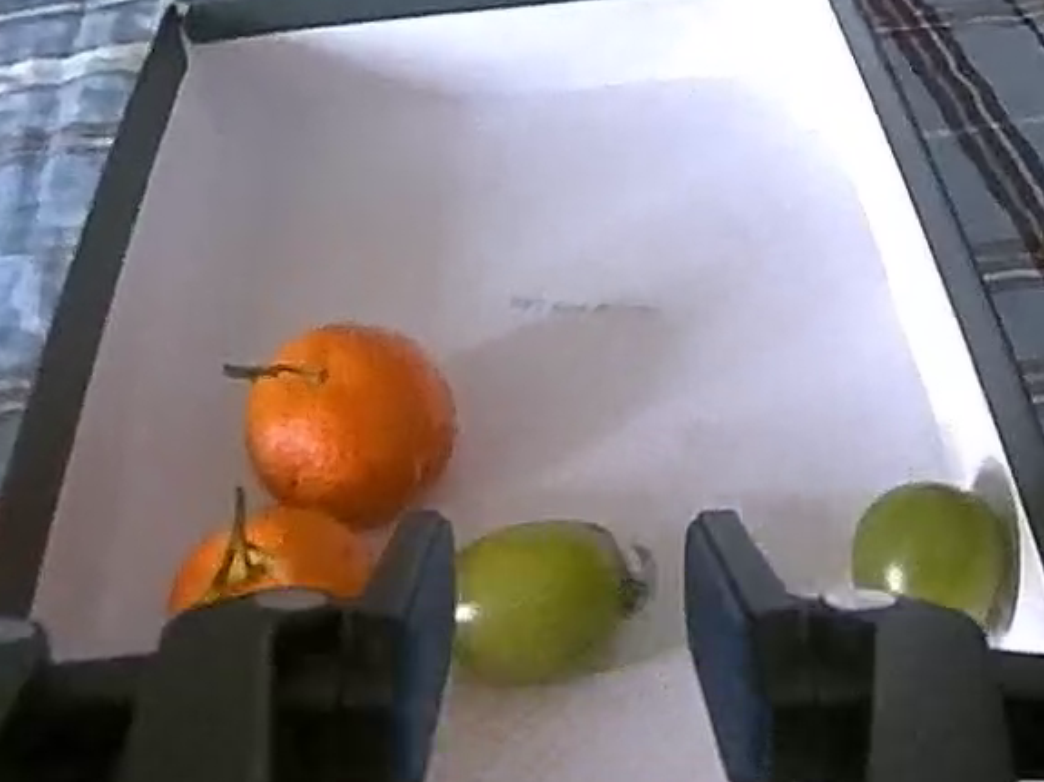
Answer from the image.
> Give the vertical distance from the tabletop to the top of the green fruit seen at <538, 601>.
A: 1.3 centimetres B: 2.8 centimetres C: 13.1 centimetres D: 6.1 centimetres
B
